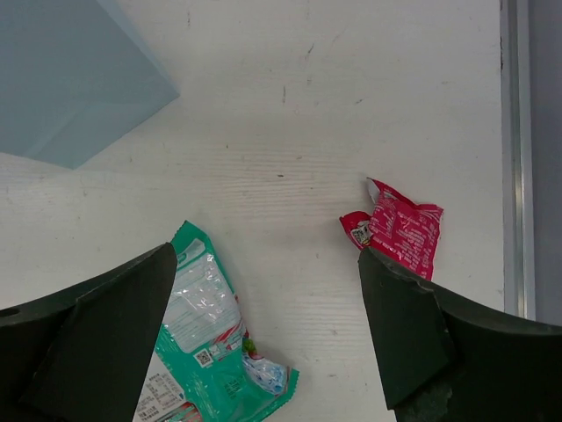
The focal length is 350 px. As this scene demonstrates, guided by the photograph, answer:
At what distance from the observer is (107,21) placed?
0.182 metres

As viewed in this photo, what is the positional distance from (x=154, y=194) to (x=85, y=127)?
71mm

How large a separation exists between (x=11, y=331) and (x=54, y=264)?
271 millimetres

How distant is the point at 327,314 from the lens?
29.0 centimetres

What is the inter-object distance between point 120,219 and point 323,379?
0.716ft

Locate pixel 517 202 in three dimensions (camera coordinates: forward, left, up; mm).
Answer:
(294, -204, 12)

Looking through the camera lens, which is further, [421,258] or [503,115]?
[503,115]

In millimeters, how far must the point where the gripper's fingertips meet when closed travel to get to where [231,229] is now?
145

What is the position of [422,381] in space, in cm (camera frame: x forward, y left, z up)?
(8.6, -3.6, -4.2)

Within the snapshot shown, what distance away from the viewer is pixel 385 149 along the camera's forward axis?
11.50 inches

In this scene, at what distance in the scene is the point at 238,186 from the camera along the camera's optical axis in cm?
29.0

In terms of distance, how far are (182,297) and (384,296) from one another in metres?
0.187

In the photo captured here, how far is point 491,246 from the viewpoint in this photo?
0.959 feet

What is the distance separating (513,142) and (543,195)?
2.02 inches

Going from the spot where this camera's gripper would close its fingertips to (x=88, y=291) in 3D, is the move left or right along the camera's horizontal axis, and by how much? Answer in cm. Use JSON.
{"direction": "left", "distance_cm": 4.6}

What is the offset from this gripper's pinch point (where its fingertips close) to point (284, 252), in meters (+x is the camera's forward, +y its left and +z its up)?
(0.141, -0.009, -0.014)

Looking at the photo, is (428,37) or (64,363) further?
(428,37)

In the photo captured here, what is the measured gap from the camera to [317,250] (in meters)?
0.290

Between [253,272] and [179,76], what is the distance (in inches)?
7.02

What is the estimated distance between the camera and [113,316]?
9.6 cm

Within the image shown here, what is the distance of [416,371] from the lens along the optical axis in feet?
0.296

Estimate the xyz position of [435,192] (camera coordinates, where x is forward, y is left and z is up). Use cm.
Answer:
(29.2, -13.2, 2.1)

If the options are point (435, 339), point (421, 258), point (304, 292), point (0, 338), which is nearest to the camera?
point (0, 338)

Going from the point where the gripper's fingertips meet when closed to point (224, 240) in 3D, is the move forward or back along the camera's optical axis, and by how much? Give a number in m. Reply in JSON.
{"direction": "forward", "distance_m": 0.140}

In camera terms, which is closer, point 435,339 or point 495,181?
point 435,339

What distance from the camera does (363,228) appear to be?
25.5 cm

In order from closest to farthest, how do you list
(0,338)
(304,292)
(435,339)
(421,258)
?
(0,338) → (435,339) → (421,258) → (304,292)
